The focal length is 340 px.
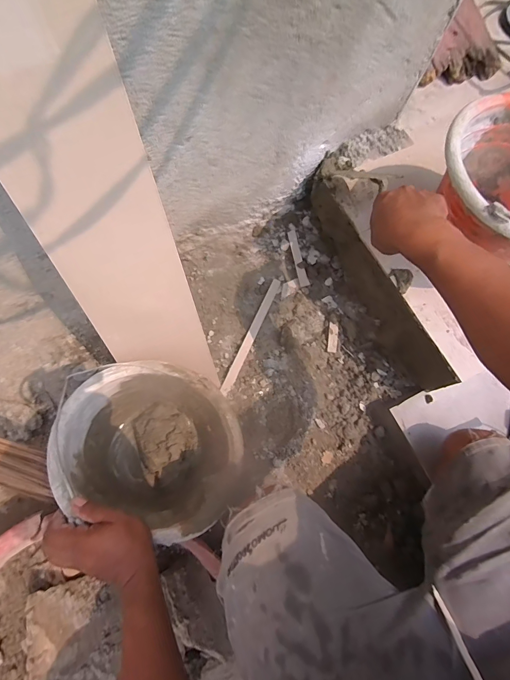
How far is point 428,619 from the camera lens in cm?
34.6

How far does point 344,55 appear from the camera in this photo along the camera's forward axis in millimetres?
487

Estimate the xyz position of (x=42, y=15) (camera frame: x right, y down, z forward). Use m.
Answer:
(-0.172, -0.262, 0.268)

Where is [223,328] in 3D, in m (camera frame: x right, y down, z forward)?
(-0.069, -0.024, 0.713)

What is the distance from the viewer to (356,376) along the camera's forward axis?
0.687m

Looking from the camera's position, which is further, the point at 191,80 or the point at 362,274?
the point at 362,274

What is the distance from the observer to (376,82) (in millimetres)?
564

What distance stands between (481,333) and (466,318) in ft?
0.066

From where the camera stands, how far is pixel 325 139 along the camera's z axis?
0.621 metres

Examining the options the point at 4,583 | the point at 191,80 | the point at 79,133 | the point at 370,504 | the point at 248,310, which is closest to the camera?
the point at 79,133

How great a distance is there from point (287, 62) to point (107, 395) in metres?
0.529

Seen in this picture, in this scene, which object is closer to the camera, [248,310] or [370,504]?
[370,504]

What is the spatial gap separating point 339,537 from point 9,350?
2.107 feet

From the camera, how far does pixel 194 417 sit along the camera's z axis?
1.922 ft

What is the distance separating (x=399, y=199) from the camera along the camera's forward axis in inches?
16.28

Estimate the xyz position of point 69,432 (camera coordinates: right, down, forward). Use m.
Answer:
(-0.264, 0.132, 0.463)

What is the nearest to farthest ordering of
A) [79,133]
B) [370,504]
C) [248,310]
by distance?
[79,133]
[370,504]
[248,310]

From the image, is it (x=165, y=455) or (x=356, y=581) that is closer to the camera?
(x=356, y=581)

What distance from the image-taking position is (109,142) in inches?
13.46

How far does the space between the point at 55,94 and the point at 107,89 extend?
0.046m

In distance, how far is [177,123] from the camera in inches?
17.89

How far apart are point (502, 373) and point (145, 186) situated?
427 millimetres

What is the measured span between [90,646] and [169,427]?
0.293 meters
